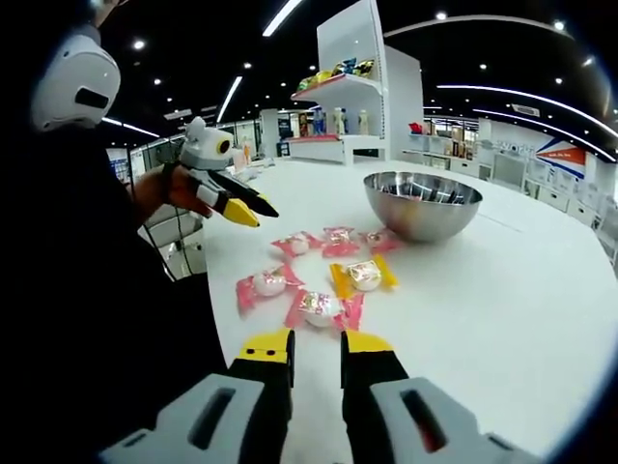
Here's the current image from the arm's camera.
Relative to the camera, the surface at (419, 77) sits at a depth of 2523 millimetres.
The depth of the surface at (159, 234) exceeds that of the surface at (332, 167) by 315 millimetres.
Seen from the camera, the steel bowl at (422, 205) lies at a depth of 218 millimetres.
